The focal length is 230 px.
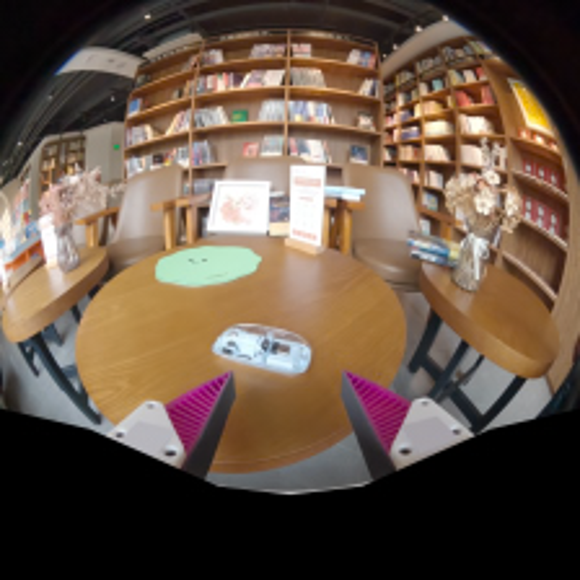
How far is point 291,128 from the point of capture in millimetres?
1743

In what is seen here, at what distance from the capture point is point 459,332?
0.36 m

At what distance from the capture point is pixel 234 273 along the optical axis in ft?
1.47

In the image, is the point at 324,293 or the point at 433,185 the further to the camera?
the point at 433,185

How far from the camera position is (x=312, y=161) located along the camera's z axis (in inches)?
69.93

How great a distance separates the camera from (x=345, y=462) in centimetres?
54.7

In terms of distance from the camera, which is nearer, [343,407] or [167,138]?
[343,407]

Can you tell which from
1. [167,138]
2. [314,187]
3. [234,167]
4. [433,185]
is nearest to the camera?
[314,187]

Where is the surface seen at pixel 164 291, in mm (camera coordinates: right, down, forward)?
(-234, 4, 376)

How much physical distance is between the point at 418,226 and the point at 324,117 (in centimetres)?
130.0

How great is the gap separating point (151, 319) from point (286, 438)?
26.4 cm

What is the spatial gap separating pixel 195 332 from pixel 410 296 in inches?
64.46

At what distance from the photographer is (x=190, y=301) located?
353mm

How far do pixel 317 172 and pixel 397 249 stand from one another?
66.1 cm

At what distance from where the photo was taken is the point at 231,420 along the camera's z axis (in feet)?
0.59

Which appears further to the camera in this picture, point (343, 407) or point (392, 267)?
point (392, 267)

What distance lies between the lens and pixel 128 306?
0.32 meters

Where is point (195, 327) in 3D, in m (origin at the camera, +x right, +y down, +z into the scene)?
(-0.133, 0.054, 0.297)

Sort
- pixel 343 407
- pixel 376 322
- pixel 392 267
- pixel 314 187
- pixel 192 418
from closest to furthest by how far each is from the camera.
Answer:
pixel 192 418 → pixel 343 407 → pixel 376 322 → pixel 314 187 → pixel 392 267

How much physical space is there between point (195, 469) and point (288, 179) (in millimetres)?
1228

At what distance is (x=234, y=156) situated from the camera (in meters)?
1.98

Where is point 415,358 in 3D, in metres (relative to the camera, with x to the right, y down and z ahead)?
(0.530, 0.294, 0.823)

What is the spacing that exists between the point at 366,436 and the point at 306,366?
0.16m
